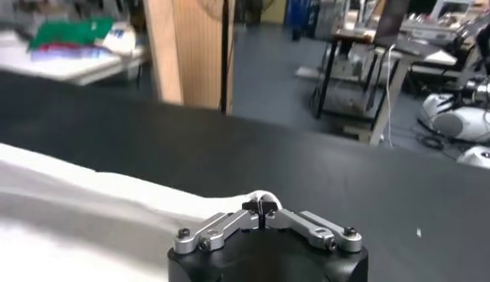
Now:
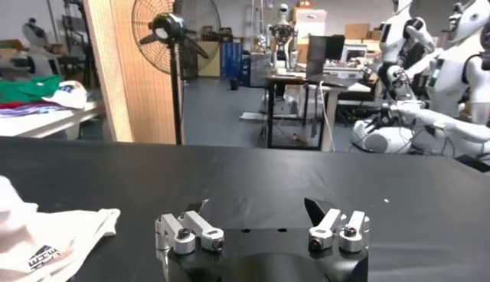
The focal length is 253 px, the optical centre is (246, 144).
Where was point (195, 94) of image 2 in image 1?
[254, 42]
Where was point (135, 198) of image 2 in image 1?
[144, 169]
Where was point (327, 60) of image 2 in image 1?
[411, 15]
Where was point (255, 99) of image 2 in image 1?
[316, 53]
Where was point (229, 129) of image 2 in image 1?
[281, 85]
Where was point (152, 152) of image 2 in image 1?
[177, 117]
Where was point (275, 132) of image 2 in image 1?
[329, 96]
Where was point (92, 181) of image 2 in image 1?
[112, 142]
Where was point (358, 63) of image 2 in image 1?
[454, 21]
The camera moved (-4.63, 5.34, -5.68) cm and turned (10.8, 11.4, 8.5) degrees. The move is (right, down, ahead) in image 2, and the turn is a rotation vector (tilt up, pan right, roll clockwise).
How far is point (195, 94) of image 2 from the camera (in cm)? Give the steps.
Match in image 1: (254, 42)
Lens distortion: small
Without the rotation = (254, 42) rotated by (-10.8, -11.4, -8.5) degrees = (193, 96)
Shift in x = 193 - 195 = -2 px, too small to triangulate
Depth by eye: about 517.3 cm
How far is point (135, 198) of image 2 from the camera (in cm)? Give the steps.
Match in image 1: (144, 169)
Lens distortion: small
Without the rotation = (144, 169) rotated by (-10.8, -11.4, -8.5) degrees = (83, 246)
Shift in x = 83 - 135 = -52 px
Pixels from centre = 83 - 246 = -163 px
Depth = (focal length * move right - pixels from centre * move ahead) / shift = (253 * (-4.63) - (-163) * (-5.68)) / (-52) = (-1171.39 - 925.84) / (-52) = -2097.23 / (-52) = 40.3 cm
